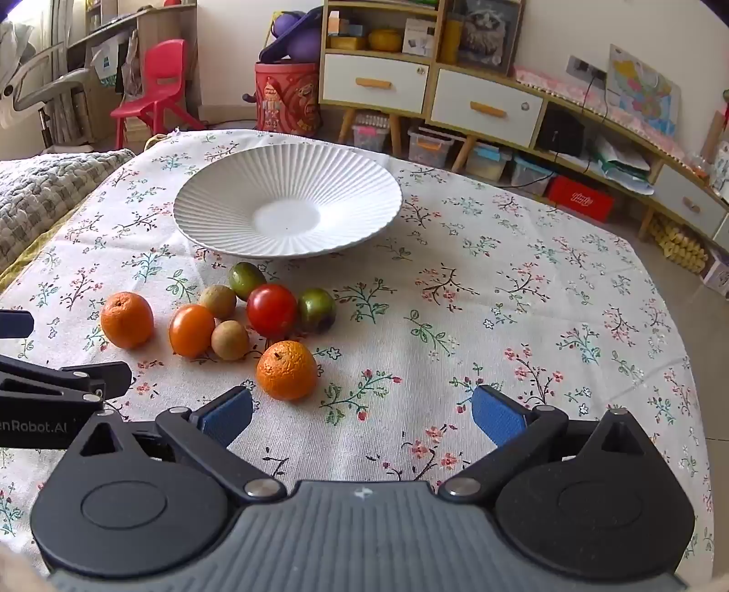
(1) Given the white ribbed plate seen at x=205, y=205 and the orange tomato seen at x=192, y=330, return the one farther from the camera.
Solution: white ribbed plate
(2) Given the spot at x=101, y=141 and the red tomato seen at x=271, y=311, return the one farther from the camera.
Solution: spot at x=101, y=141
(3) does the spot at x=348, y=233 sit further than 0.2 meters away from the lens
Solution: Yes
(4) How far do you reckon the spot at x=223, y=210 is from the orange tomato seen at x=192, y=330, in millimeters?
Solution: 146
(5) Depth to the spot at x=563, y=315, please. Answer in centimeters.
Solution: 27.8
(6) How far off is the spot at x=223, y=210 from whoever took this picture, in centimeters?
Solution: 29.6
